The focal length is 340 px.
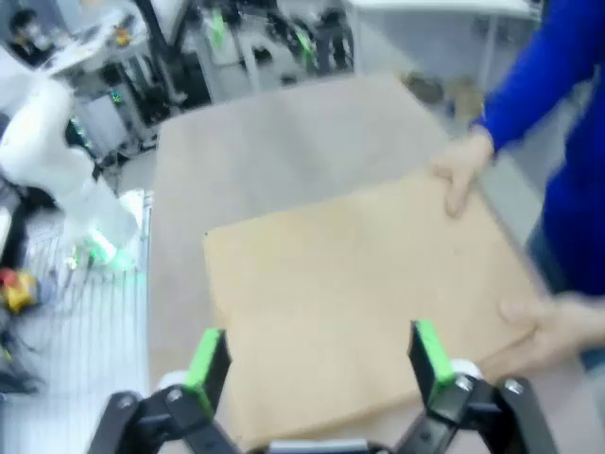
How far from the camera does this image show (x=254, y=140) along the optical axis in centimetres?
67.1

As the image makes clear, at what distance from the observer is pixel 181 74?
212.5 centimetres

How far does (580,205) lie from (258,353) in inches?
19.69

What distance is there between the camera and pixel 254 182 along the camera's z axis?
60.0 cm

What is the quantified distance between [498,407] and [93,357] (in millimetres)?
709

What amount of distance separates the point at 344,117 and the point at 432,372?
0.654 meters

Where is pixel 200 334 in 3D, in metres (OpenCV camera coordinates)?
(-0.141, 0.137, 0.441)

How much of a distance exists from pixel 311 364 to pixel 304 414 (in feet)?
0.159

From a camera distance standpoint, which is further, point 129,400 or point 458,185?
point 458,185

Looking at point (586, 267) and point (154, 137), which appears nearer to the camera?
point (586, 267)

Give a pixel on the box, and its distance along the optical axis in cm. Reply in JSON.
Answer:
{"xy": [350, 283], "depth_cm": 35.4}

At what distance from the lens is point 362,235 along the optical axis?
1.276 ft

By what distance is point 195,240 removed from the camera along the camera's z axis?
1.763 ft

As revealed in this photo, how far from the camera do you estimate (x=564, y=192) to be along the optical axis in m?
0.442

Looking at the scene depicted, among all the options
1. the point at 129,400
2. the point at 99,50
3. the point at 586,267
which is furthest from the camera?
the point at 99,50

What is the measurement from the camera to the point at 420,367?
0.381 ft

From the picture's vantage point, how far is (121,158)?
2114 millimetres

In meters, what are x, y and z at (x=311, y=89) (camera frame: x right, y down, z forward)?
(0.019, -0.344, 0.766)
